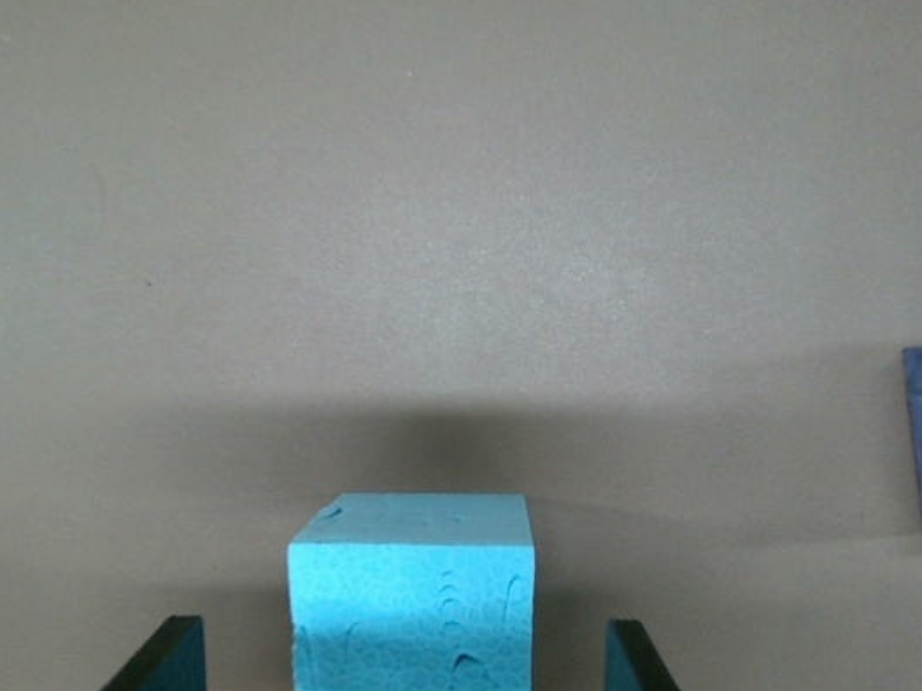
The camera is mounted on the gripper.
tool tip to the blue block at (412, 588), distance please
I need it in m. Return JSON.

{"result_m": 0.014}

